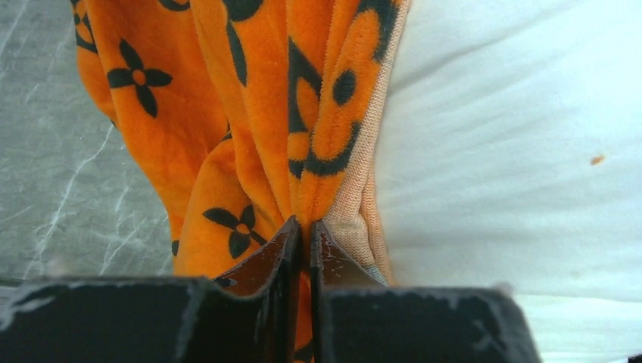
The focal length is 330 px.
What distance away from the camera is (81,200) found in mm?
298

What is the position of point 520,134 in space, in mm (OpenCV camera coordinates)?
(70, -17, 113)

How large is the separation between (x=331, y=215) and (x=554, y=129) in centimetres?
8.5

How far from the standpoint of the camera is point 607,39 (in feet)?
0.320

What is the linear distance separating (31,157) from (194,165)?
0.162 meters

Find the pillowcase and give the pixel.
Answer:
(250, 136)

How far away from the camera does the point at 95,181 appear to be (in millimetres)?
297

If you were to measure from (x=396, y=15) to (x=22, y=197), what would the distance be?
1.160 ft

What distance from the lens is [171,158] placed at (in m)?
0.249

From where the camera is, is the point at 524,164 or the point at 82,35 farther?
the point at 82,35

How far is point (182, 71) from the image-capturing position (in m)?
0.264

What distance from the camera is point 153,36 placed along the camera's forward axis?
0.843 feet

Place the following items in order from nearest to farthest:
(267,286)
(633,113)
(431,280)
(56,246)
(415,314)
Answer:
(415,314) → (267,286) → (633,113) → (431,280) → (56,246)

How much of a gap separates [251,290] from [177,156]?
8.21 inches

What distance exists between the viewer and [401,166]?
0.438 feet

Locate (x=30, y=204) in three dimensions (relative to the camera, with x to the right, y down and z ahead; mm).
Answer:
(-264, 19, 294)

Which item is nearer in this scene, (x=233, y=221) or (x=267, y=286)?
(x=267, y=286)

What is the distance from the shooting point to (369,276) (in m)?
0.080

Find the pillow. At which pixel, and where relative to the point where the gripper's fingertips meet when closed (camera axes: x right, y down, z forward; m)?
(515,151), offset (0.075, -0.029, -0.034)
